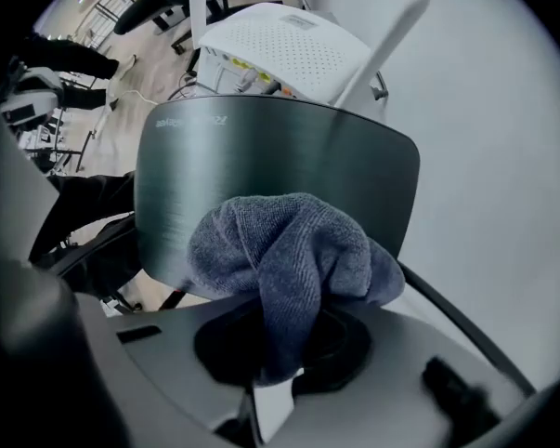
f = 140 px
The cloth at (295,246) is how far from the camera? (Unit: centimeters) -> Depth: 7.0 centimeters.
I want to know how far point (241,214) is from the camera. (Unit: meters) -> Close to 0.083 meters.
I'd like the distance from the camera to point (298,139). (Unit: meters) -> Roughly 0.084 meters from the viewpoint.
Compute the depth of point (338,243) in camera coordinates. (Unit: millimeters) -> Looks like 75 millimeters.
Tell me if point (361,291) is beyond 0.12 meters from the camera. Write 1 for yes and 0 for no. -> 0
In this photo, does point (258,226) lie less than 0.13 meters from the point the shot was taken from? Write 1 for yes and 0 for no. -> 1
